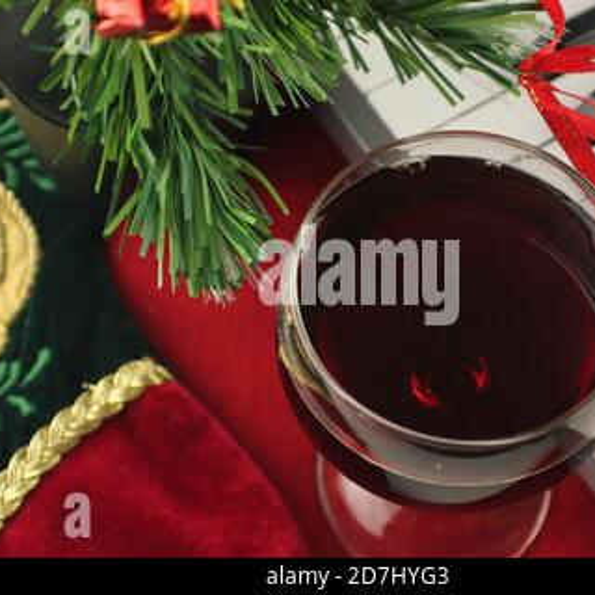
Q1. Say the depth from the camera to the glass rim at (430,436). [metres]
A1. roughly 0.386 m

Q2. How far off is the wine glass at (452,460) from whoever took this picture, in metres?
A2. roughly 0.385 m

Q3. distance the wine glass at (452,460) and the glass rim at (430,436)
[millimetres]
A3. roughly 7 mm

